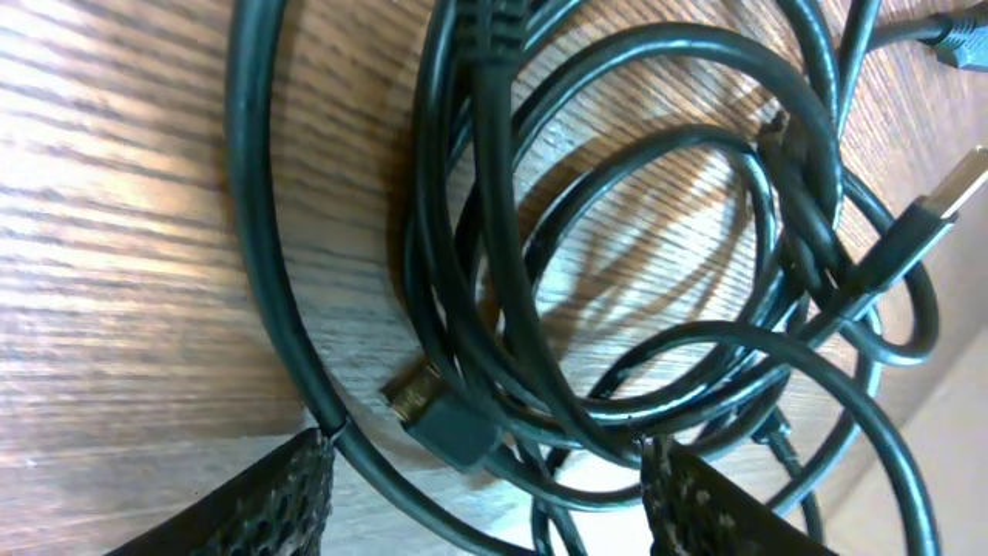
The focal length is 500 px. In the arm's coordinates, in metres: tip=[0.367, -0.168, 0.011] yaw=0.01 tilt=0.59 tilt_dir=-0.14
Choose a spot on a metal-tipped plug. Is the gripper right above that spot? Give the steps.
Metal-tipped plug: pixel (437, 416)
Where the gripper would land: (450, 407)
Gap right in the picture ≈ -0.003 m
Gap up in the picture ≈ -0.002 m
Picture right, in the arm's axes = (cos(yaw), sin(yaw)) = (cos(0.01), sin(0.01)) = (1.000, 0.010)
Picture up, in the arm's axes = (-sin(yaw), cos(yaw)) = (-0.010, 1.000)
Move = gap right × picture right + gap up × picture up = -0.003 × (1.000, 0.010) + (-0.002) × (-0.010, 1.000) = (-0.003, -0.002) m
Goal = tip + move = (0.367, -0.168) + (-0.003, -0.002) = (0.364, -0.170) m
Distance to move = √((-0.003)² + (-0.002)²) = 0.004 m
Lined up (within 0.02 m)? 0.004 < 0.02, so yes
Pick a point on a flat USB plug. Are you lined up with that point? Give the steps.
Flat USB plug: pixel (931, 229)
Where the gripper would land: (450, 407)
Gap right in the picture ≈ 0.091 m
Gap up in the picture ≈ 0.034 m
Picture right, in the arm's axes = (cos(yaw), sin(yaw)) = (cos(0.01), sin(0.01)) = (1.000, 0.010)
Picture up, in the arm's axes = (-sin(yaw), cos(yaw)) = (-0.010, 1.000)
Move = gap right × picture right + gap up × picture up = 0.091 × (1.000, 0.010) + 0.034 × (-0.010, 1.000) = (0.091, 0.035) m
Goal = tip + move = (0.367, -0.168) + (0.091, 0.035) = (0.458, -0.133) m
Distance to move = √(0.091² + 0.035²) = 0.097 m
Lined up (within 0.02 m)? 0.097 ≥ 0.02, so no
